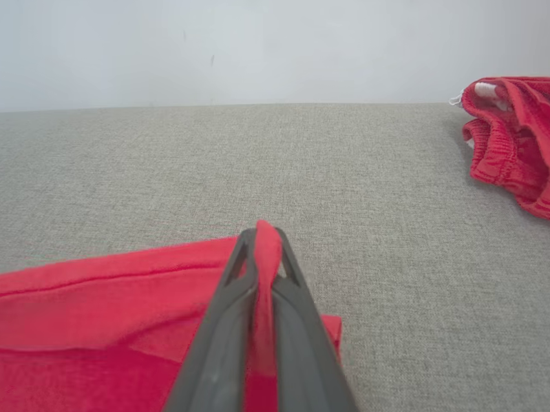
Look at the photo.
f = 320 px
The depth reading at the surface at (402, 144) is 26.1 centimetres.
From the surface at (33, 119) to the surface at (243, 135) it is 25.8 centimetres.
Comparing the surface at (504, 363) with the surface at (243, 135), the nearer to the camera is the surface at (504, 363).
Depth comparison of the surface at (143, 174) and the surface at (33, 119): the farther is the surface at (33, 119).
